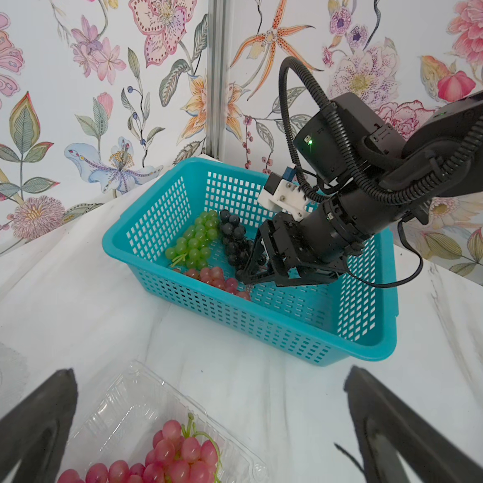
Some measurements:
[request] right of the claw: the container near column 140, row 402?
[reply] no
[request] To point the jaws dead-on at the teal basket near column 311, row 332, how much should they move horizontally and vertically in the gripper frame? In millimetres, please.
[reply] 97 millimetres to the right; 121 millimetres down
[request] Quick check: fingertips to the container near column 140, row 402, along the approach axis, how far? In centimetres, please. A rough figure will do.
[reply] approximately 14 centimetres
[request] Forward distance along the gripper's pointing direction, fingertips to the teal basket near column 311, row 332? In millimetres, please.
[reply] approximately 139 millimetres
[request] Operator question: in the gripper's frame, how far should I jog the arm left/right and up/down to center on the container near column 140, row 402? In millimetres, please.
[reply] 83 millimetres to the left; 223 millimetres down
